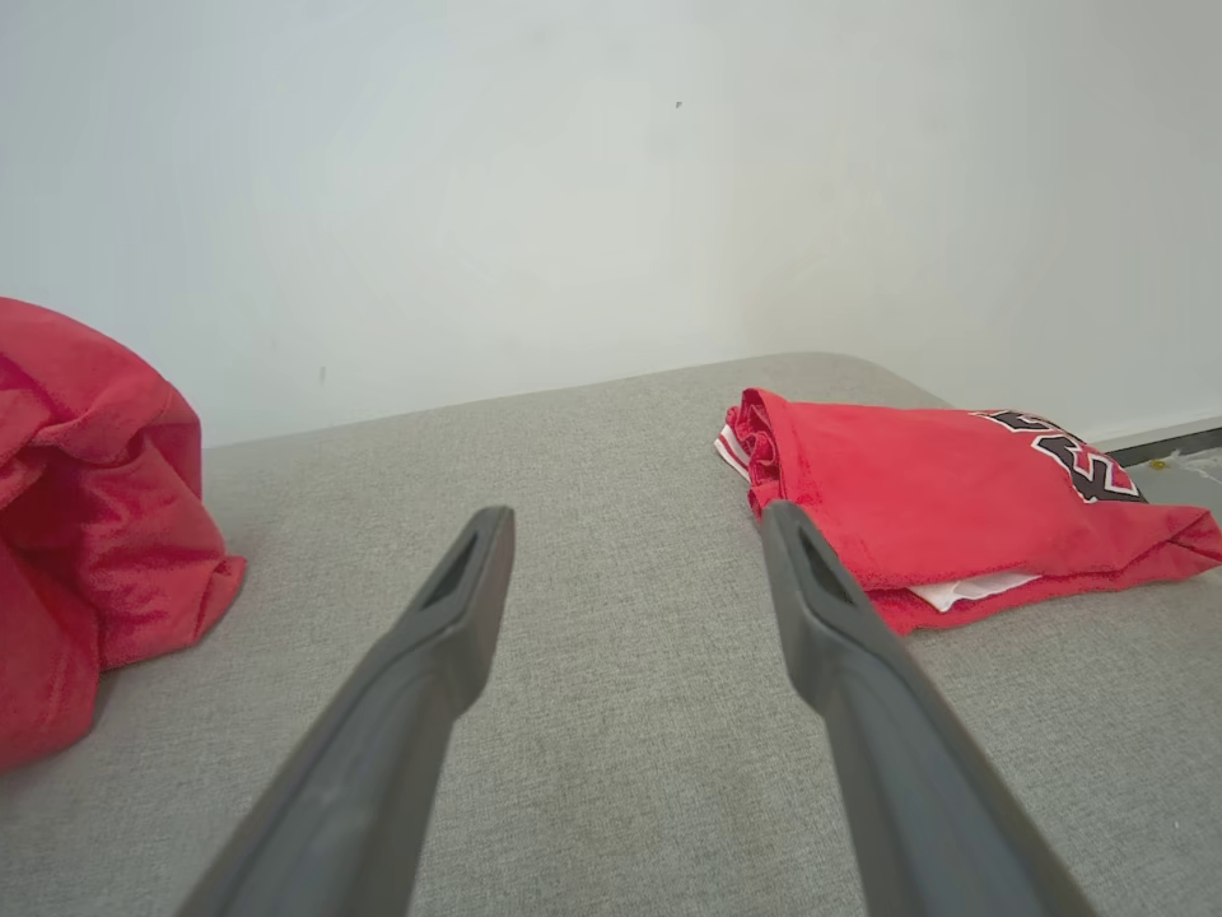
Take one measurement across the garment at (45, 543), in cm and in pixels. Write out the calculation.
Physical size ≈ 16.5 cm
Opposite edges: (45, 308), (45, 754)
Apparent size = 754 − 308 = 446 px
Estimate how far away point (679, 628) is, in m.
0.258
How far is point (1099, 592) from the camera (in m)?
0.267
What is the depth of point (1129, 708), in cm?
22.2
